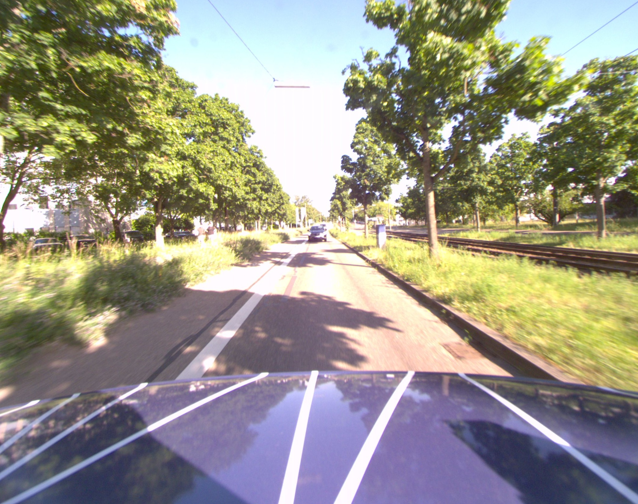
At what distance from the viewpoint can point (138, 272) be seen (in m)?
6.17

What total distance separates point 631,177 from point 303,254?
32250 millimetres

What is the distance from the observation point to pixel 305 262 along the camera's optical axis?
1298 centimetres

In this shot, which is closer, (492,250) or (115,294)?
(115,294)

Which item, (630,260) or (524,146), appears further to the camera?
(524,146)

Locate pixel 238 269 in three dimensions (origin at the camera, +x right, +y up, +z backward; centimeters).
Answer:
(-319, -67, -1138)

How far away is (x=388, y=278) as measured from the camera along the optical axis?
8545 millimetres

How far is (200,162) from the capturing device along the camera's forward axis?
1554 centimetres

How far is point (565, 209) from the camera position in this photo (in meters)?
34.6

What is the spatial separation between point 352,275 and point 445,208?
57426mm

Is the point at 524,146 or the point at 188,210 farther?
the point at 524,146

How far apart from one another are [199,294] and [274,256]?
28.0ft

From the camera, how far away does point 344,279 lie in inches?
347

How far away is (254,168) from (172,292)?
24.8m

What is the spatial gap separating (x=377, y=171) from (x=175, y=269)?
558 inches

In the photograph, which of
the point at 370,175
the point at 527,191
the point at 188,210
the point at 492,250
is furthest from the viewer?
the point at 527,191

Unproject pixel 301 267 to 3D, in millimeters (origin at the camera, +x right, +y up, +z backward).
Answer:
(-732, -608, -11564)

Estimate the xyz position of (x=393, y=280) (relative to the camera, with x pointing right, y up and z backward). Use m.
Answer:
(2.05, -0.75, -8.03)

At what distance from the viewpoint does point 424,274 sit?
7.50m

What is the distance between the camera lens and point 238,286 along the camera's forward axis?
818 cm

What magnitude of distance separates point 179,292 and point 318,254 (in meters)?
10.1

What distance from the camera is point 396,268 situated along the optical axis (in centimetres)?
860

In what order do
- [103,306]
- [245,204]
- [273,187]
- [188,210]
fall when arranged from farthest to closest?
[245,204] → [273,187] → [188,210] → [103,306]
